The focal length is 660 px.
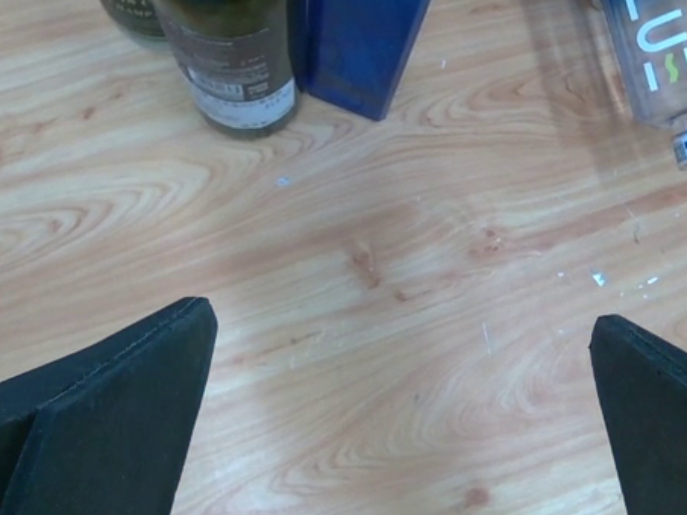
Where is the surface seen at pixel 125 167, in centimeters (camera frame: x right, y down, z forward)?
(-14.3, -6.0, 44.5)

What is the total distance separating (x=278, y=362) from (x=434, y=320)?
10.8 centimetres

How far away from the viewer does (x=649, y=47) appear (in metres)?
0.38

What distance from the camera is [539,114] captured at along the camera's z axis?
18.48 inches

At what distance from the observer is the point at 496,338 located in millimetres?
446

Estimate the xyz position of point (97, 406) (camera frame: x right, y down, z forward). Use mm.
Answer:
(-35, 22, 99)

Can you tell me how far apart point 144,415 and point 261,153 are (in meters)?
0.35

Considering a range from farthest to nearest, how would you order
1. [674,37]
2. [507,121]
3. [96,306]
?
[507,121] > [96,306] > [674,37]

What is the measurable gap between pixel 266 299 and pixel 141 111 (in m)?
0.15

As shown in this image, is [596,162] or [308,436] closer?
[308,436]

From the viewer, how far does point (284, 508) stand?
0.42 meters

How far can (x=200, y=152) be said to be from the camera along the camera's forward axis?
45.0 cm

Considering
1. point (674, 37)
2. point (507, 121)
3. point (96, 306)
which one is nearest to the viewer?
point (674, 37)

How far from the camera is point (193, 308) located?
14.2 cm

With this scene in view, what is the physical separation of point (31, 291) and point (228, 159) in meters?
0.15

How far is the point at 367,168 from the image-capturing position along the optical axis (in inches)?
17.95

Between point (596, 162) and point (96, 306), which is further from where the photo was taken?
point (596, 162)

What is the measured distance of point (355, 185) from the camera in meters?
0.45

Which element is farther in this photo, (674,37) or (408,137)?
(408,137)

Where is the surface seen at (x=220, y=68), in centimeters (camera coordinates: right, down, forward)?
(-6.0, -9.4, 32.8)

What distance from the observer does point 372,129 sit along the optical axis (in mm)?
460

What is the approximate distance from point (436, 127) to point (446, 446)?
0.22 metres

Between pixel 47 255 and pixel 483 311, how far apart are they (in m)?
0.29
